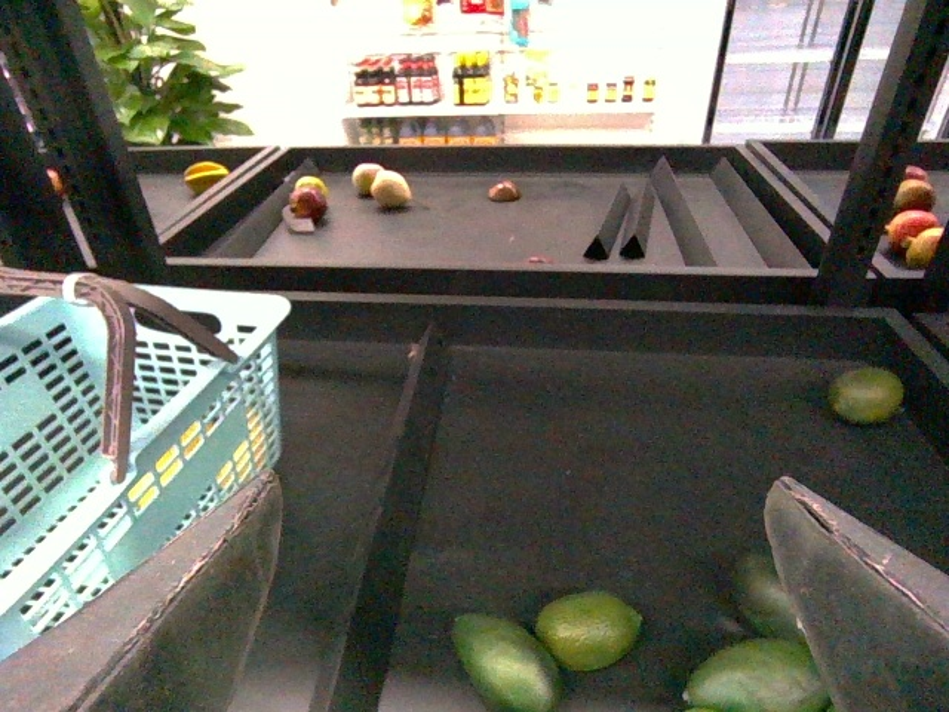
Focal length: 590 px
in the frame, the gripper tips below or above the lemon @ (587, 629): above
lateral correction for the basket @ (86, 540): left
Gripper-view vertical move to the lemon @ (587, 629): down
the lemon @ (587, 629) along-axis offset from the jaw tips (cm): 21.5
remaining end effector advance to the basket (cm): 18.8
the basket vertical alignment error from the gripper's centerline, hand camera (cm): 21.3 down
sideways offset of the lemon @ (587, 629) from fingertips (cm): 7.9 to the right
